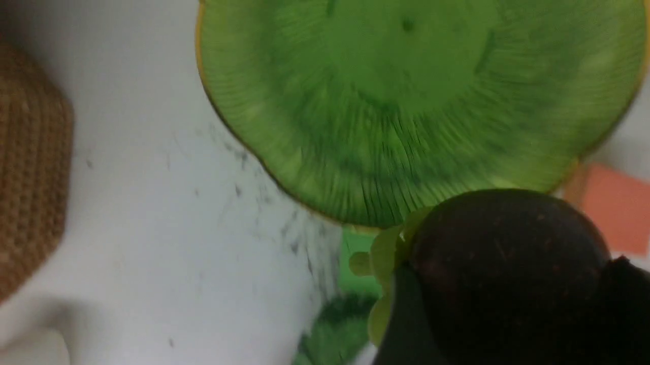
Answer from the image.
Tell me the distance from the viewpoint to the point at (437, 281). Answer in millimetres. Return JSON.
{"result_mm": 112}
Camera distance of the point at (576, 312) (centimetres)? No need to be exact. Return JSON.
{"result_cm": 10}
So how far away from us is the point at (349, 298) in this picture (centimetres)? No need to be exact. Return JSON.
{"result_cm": 29}
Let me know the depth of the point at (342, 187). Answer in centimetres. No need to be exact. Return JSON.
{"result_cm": 27}
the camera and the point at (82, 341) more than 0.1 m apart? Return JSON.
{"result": true}
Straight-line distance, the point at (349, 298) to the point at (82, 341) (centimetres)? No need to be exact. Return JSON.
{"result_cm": 19}
